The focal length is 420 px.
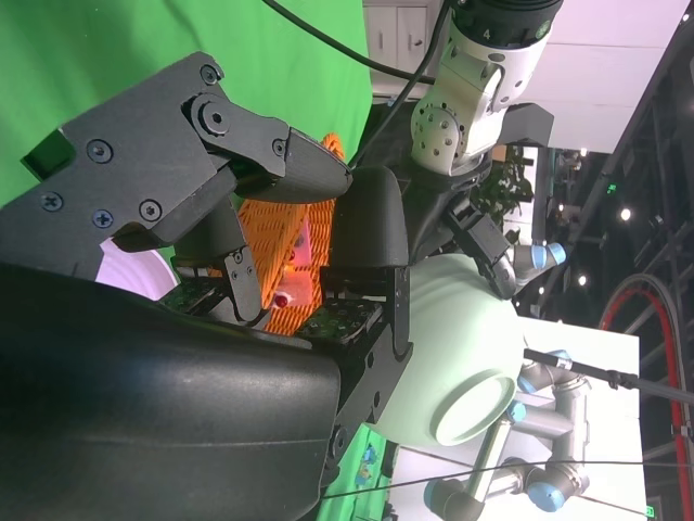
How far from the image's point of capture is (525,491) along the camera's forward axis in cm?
144.5

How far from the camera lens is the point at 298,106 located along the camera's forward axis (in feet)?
1.851

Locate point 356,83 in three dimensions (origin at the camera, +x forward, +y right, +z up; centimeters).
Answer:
(78.7, 0.7, 33.2)

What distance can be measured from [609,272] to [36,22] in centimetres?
584.2

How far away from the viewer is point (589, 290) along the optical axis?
537.6 centimetres

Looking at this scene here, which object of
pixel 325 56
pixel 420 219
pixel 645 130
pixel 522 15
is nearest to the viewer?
pixel 522 15

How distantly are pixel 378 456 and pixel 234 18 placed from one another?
983mm

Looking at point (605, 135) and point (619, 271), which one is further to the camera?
point (619, 271)

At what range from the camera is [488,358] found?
1.156 ft

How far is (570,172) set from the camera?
5.056 metres

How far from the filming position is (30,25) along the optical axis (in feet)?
0.720

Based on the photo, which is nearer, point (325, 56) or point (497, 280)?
point (497, 280)

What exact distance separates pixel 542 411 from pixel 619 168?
4362mm

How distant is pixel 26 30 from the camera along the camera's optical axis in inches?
8.56

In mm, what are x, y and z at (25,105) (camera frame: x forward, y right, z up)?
(225, -177, 83)

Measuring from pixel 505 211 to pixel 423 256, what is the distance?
471.3 centimetres

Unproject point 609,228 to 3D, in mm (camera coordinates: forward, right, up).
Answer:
(5058, 3129, 381)

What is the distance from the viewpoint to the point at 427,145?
13.40 inches

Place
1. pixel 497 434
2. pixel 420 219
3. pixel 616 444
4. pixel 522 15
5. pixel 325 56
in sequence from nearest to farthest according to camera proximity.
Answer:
pixel 522 15, pixel 420 219, pixel 325 56, pixel 497 434, pixel 616 444

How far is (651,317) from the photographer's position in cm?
416.5

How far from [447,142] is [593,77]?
110.26 inches

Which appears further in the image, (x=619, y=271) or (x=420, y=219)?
(x=619, y=271)
